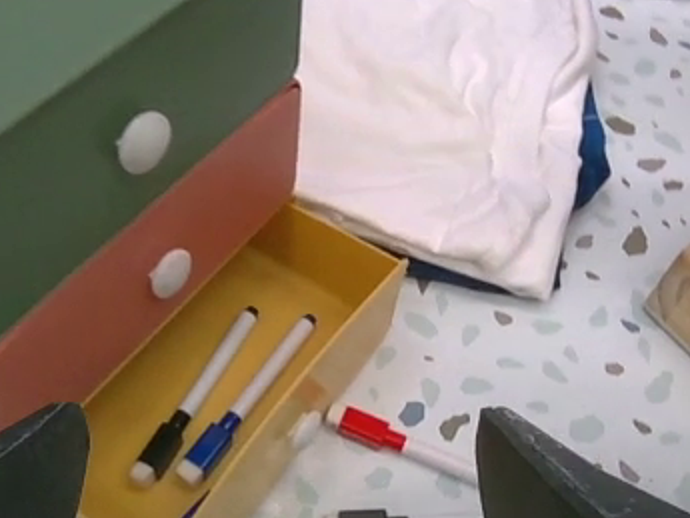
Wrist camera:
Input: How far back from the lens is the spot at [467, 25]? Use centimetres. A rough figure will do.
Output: 53 centimetres
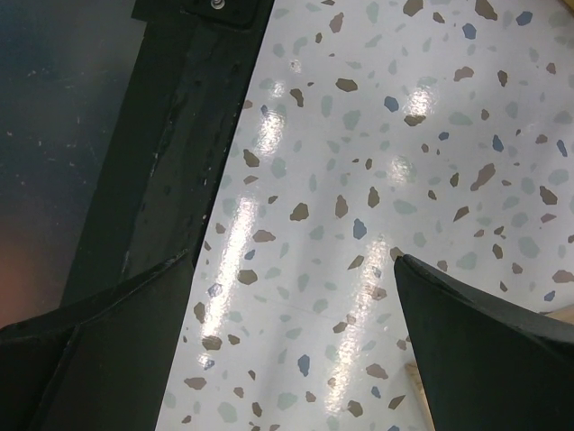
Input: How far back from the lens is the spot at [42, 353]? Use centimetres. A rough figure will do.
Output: 6 centimetres
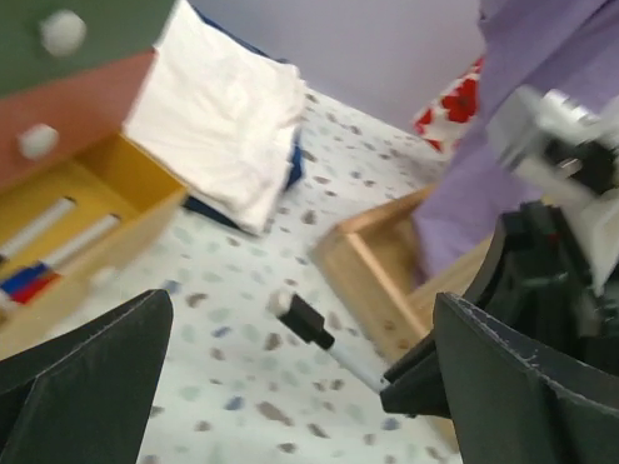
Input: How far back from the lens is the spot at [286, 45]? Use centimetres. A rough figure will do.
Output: 67 centimetres
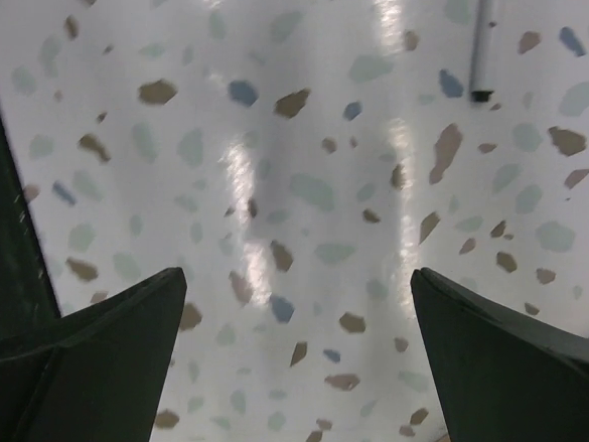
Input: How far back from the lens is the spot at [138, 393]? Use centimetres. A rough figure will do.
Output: 11 centimetres
